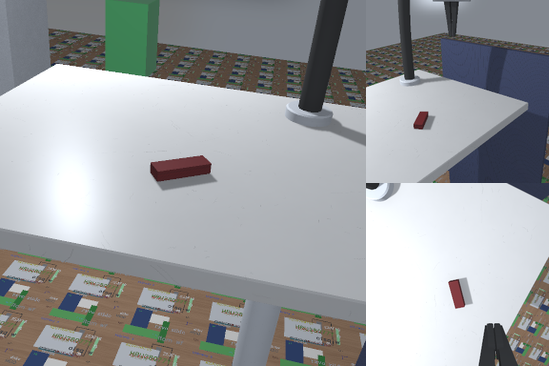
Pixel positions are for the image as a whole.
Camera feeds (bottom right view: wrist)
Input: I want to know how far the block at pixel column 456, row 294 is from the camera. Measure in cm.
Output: 42.2 cm
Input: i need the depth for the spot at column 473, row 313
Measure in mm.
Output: 443 mm
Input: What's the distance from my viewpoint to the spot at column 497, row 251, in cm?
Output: 38.5 cm
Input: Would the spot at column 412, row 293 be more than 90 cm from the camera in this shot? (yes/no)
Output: no
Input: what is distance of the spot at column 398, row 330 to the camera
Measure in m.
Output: 0.510 m
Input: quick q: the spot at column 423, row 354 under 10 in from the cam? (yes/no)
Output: no
